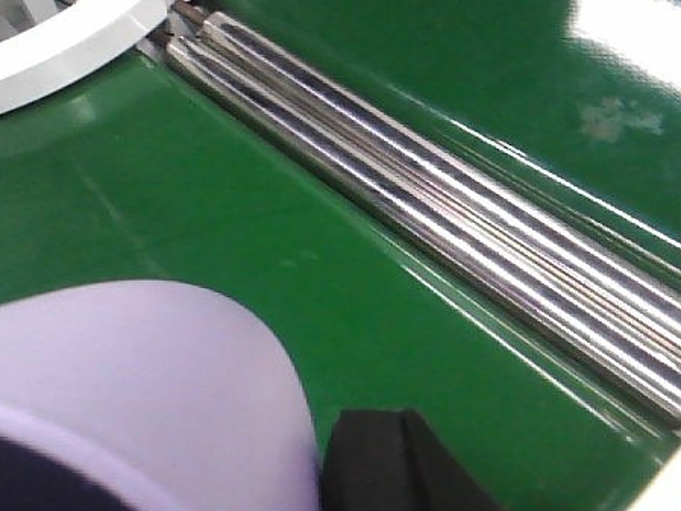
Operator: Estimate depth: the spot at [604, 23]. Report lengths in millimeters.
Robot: Approx. 580 millimeters
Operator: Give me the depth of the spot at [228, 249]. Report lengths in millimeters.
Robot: Approx. 508 millimeters
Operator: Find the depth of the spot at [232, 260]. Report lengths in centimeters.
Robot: Approx. 50.4 centimeters
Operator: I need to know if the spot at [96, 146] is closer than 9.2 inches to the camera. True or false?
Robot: False
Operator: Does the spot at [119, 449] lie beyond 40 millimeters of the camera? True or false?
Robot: True
